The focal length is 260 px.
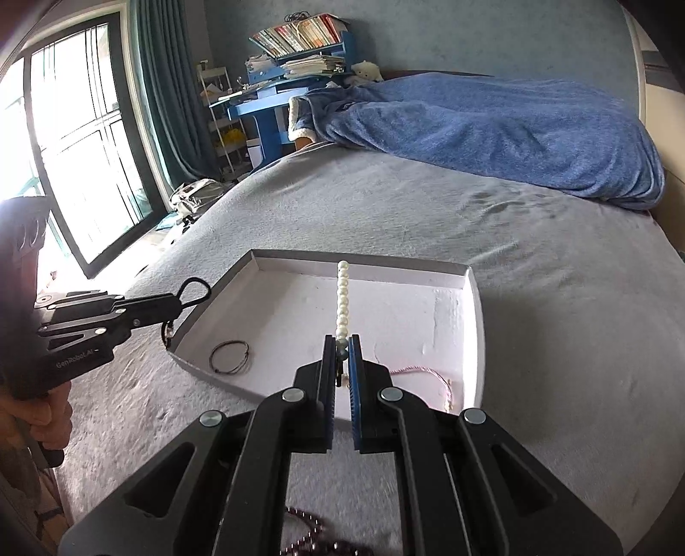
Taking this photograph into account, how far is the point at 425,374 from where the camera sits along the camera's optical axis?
0.716 ft

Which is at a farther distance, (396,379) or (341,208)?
(341,208)

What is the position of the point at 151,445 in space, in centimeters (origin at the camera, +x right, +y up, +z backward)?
(-19.1, -16.8, -17.6)

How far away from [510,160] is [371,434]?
0.830 meters

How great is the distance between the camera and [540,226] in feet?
1.260

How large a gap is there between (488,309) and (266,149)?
6.120 feet

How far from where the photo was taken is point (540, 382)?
0.184 m

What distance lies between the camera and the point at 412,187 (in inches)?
21.84

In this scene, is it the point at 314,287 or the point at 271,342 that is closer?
the point at 271,342

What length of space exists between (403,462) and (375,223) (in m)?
0.419

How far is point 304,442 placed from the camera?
61 millimetres

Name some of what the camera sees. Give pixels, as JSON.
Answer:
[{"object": "thin dark ring bracelet", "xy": [230, 356]}, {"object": "white pearl strand", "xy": [343, 295]}]

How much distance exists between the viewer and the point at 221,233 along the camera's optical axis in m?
0.483

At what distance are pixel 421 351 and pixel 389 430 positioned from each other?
0.619ft

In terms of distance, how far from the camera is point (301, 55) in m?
1.164

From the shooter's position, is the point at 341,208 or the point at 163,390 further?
the point at 341,208

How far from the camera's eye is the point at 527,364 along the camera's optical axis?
20.3cm

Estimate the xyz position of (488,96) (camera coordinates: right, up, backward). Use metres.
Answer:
(0.537, 0.665, -0.660)
